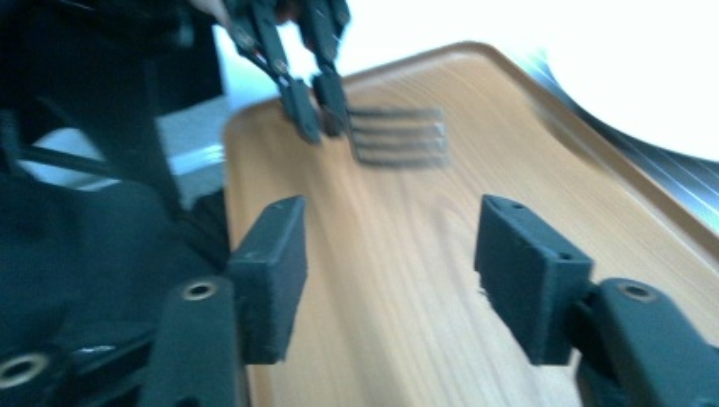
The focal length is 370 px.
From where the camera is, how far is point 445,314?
0.679ft

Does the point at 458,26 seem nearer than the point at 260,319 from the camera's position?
No

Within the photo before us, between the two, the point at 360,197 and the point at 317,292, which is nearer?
the point at 317,292

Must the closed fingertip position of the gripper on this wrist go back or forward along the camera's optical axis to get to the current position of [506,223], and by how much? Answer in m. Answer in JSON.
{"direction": "back", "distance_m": 0.025}

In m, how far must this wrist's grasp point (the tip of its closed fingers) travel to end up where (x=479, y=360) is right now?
0.120

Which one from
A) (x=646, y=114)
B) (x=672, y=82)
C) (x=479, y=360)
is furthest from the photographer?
(x=672, y=82)

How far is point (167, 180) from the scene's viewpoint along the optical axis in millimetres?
484

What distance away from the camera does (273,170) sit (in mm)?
300

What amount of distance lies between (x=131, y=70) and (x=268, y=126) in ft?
0.550

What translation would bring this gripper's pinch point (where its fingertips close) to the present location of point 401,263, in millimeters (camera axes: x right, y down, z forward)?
(18, 31, 119)

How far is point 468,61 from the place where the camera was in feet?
1.158

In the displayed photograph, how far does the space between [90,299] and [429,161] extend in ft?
0.783

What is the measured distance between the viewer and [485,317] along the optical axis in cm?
20.2

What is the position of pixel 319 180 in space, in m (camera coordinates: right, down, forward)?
(-0.030, -0.017, 0.285)

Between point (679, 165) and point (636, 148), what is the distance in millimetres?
26

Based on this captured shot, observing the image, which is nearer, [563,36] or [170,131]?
[563,36]

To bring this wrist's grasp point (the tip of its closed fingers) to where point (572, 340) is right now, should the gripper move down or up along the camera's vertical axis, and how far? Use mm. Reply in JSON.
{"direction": "down", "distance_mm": 21}

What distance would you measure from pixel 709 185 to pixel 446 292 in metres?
0.186

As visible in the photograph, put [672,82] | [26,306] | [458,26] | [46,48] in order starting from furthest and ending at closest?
1. [458,26]
2. [46,48]
3. [672,82]
4. [26,306]

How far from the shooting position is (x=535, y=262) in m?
0.076

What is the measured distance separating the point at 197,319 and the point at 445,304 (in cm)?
17.2

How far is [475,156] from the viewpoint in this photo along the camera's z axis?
277 mm

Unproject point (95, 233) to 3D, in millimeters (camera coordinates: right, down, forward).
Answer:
(-195, 22, 271)

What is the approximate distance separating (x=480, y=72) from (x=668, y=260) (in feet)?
0.701

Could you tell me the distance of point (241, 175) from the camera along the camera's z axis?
11.84 inches

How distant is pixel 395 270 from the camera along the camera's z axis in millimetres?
228

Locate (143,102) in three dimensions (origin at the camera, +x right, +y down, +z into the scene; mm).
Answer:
(-237, -111, 404)
